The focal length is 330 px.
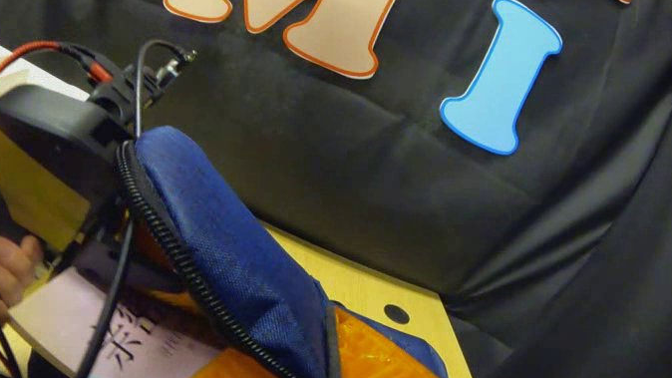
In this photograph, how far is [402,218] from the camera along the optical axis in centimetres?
55.2

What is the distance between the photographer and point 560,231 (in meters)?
0.56

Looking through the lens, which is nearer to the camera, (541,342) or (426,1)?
(426,1)

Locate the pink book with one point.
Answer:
(131,329)

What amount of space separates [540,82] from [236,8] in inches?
20.75

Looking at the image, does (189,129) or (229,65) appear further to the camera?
(189,129)

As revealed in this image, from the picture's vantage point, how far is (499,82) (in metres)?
0.45

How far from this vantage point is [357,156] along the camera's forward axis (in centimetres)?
50.6

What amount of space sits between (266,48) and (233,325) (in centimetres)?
45.8

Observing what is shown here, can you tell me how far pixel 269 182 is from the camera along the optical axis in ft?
1.75

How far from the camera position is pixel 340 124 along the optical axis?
0.48 metres

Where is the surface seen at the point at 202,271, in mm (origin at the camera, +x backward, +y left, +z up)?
(-90, 41, -30)

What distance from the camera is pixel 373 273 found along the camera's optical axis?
598 millimetres

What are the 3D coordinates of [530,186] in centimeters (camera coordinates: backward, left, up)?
(-51.7, -36.5, 0.1)

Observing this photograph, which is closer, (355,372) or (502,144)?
(355,372)

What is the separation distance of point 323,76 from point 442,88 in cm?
18.5

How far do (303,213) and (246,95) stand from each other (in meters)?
0.25

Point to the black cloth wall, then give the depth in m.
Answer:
(380,135), 0.489 m

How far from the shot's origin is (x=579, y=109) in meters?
0.46
